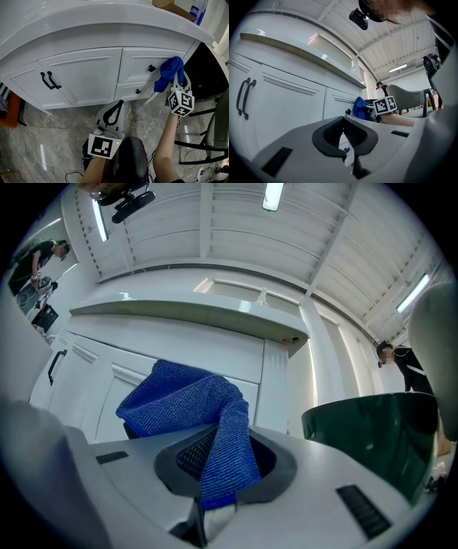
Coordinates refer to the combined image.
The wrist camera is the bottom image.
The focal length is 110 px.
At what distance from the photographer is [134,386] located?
0.138 meters

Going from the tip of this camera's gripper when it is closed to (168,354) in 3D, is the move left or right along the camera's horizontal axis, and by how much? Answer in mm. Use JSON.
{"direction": "left", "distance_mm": 93}

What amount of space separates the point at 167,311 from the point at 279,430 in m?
0.293

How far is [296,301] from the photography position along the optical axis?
1.584 meters

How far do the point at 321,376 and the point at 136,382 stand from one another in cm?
138.3

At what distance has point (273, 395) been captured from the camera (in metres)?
0.154

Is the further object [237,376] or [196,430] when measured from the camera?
[237,376]

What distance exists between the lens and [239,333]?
20.2 cm

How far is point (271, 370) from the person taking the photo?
0.172 metres

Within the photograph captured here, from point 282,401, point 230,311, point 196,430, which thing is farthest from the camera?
point 230,311

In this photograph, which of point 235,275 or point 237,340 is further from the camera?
point 235,275

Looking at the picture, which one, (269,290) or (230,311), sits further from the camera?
(269,290)

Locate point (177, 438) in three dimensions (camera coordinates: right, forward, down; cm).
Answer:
(-3.7, 6.6, 5.0)

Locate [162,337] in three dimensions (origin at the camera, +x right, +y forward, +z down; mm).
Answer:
(-122, 180, -60)

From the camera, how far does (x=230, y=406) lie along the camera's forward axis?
0.338 feet

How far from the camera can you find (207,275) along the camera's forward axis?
1.398m

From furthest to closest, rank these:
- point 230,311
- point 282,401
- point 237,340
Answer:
1. point 237,340
2. point 230,311
3. point 282,401

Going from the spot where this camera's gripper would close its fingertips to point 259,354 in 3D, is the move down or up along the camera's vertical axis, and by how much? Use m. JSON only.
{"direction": "up", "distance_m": 0.080}

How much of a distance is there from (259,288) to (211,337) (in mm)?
2009

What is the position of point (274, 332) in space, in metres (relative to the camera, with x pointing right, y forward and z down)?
(0.086, 0.186, -0.069)

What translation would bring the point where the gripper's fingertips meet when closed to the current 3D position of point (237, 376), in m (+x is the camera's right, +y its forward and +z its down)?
(0.022, 0.056, -0.043)

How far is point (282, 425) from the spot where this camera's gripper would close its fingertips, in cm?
9.5

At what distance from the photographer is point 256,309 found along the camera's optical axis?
17.6cm

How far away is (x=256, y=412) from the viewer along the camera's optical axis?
0.141 meters

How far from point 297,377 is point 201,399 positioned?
1.093 m

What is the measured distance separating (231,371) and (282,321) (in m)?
0.127

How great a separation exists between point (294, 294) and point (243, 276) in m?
0.953
